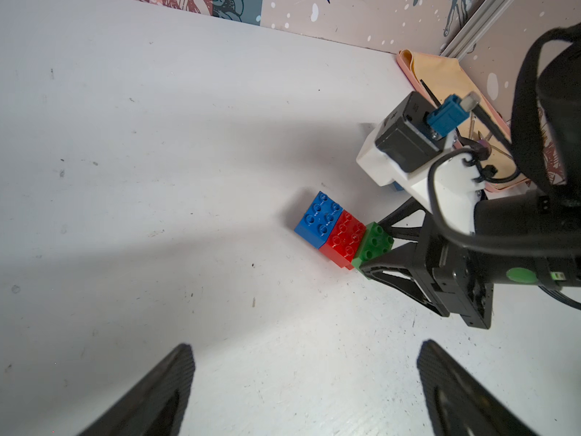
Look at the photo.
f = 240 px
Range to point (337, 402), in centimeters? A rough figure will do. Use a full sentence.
The z-distance from the camera to point (337, 402) is 22 centimeters.
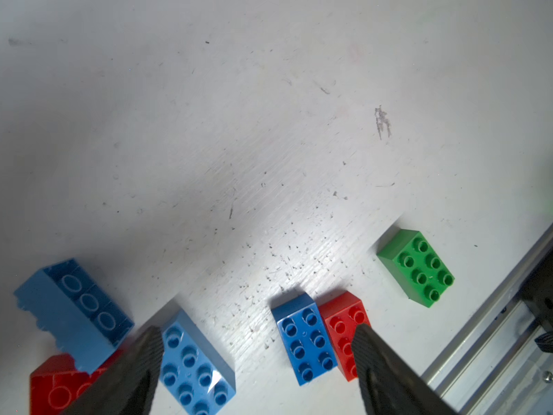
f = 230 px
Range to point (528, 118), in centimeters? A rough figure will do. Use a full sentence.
The z-distance from the camera to point (528, 118) is 24 centimeters.
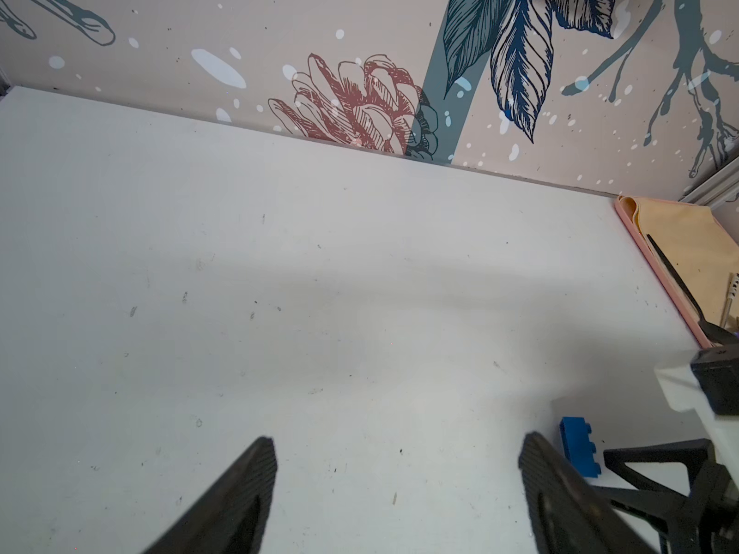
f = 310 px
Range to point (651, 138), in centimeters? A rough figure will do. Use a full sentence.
The z-distance from the camera to point (651, 138) is 53 centimeters.
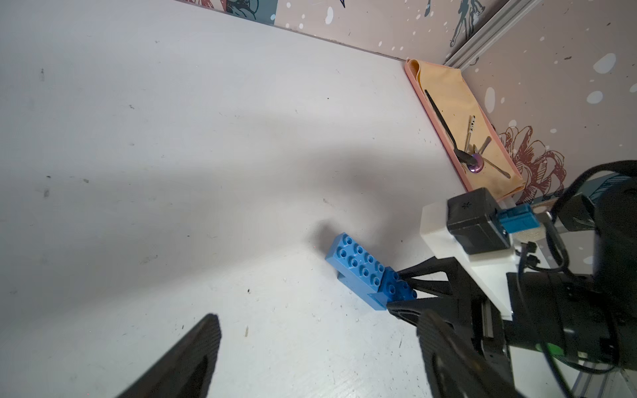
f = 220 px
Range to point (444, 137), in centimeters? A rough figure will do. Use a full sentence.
The z-distance from the camera to point (444, 137) is 50 centimeters.
